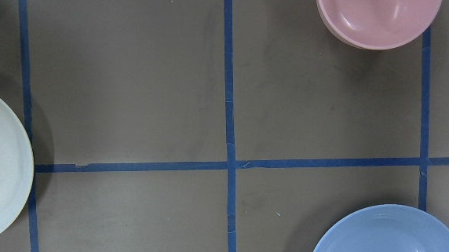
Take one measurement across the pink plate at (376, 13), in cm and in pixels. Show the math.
Physical size ≈ 12.4 cm
Opposite edges: (320, 13), (436, 13)
Size in the image = 436 − 320 = 116 px
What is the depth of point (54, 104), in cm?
44.4
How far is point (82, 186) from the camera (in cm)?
45.0
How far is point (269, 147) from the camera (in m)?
0.45
